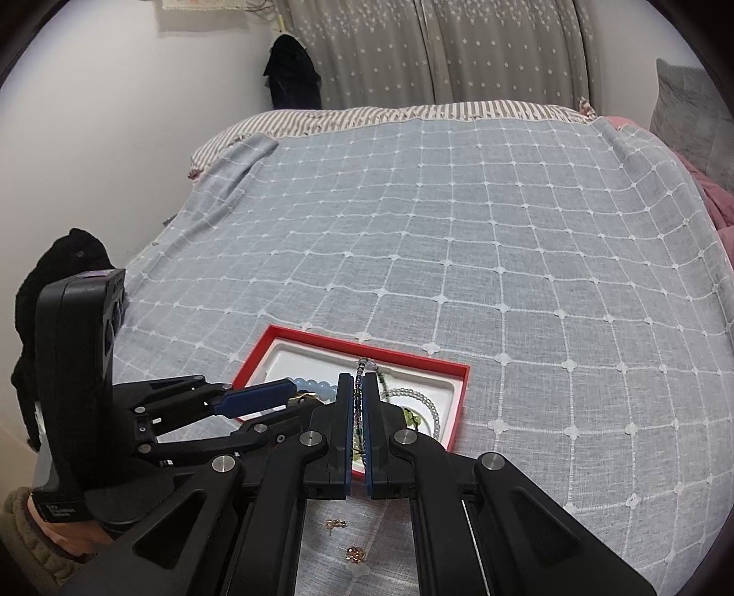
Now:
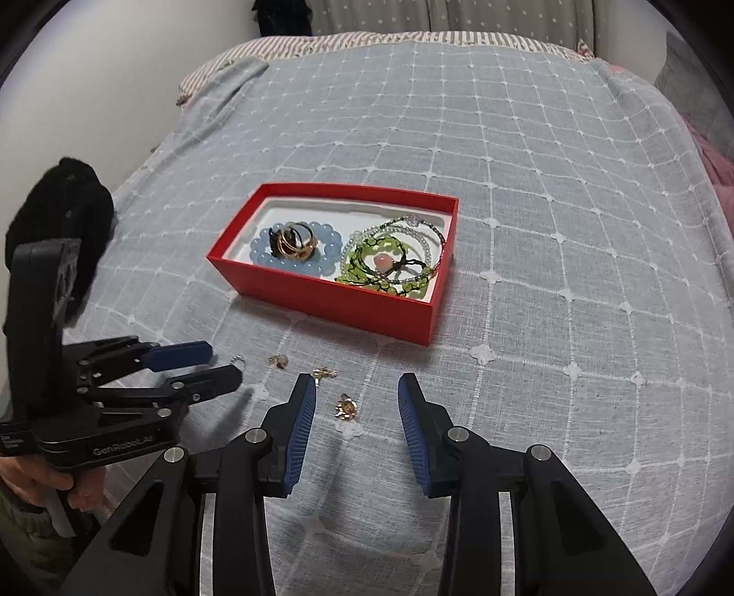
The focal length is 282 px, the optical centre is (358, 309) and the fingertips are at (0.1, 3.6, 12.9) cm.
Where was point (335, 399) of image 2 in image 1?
[345, 545]
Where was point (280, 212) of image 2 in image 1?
[288, 357]
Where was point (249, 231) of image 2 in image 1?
[260, 377]
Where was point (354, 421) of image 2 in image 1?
[362, 563]
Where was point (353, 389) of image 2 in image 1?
[362, 538]
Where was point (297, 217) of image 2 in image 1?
[306, 370]
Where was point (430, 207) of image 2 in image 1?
[440, 371]
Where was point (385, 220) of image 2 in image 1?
[397, 385]
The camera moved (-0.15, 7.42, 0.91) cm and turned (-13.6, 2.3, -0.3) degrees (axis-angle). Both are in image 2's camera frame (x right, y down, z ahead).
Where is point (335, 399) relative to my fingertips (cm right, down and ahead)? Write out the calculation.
Match in image 1: (345, 545)
Lens distortion: too large to triangulate
Estimated depth ~ 18.2 cm
Right of the camera ~ -1.6 cm
Down from the camera ~ 6.0 cm
Offset = (right, down, depth) - fingertips = (-1.6, 6.0, 18.2) - (0.1, 3.6, 12.9) = (-1.7, 2.4, 5.3) cm
If I closed now, would that point be between the fingertips? no
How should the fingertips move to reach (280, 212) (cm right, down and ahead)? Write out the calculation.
Match in image 1: (288, 357)
Lens distortion: too large to triangulate
Estimated depth ~ 23.9 cm
Right of the camera ~ -7.1 cm
Down from the camera ~ -8.8 cm
Offset = (right, down, depth) - fingertips = (-7.1, -8.8, 23.9) - (0.1, 3.6, 12.9) = (-7.2, -12.4, 11.0) cm
If I closed now, would that point be between the fingertips? no
